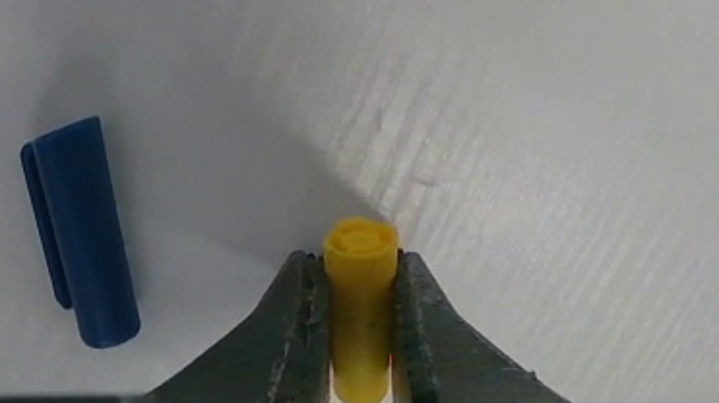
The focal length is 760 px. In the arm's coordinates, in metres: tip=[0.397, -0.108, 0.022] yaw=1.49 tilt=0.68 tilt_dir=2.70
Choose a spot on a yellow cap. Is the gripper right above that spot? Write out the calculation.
Yellow cap: pixel (361, 247)
Where the gripper would land: (365, 268)
Gap right in the image ≈ -0.006 m
Gap up in the image ≈ 0.013 m
Image right, in the arm's axes = (cos(yaw), sin(yaw)) = (cos(1.49), sin(1.49)) = (0.081, 0.997)
Image up, in the arm's axes = (-sin(yaw), cos(yaw)) = (-0.997, 0.081)
Move = gap right × image right + gap up × image up = -0.006 × (0.081, 0.997) + 0.013 × (-0.997, 0.081) = (-0.013, -0.005) m
Target = tip + move = (0.397, -0.108) + (-0.013, -0.005) = (0.384, -0.113) m
Length of the move = √((-0.013)² + (-0.005)²) = 0.014 m
Lined up (within 0.02 m)? 0.014 < 0.02, so yes
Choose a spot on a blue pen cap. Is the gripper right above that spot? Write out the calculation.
Blue pen cap: pixel (64, 163)
Where the gripper would land: (365, 268)
Gap right in the image ≈ -0.053 m
Gap up in the image ≈ 0.026 m
Image right, in the arm's axes = (cos(yaw), sin(yaw)) = (cos(1.49), sin(1.49)) = (0.081, 0.997)
Image up, in the arm's axes = (-sin(yaw), cos(yaw)) = (-0.997, 0.081)
Move = gap right × image right + gap up × image up = -0.053 × (0.081, 0.997) + 0.026 × (-0.997, 0.081) = (-0.030, -0.051) m
Target = tip + move = (0.397, -0.108) + (-0.030, -0.051) = (0.367, -0.159) m
Length of the move = √((-0.030)² + (-0.051)²) = 0.059 m
Lined up (within 0.02 m)? 0.059 ≥ 0.02, so no
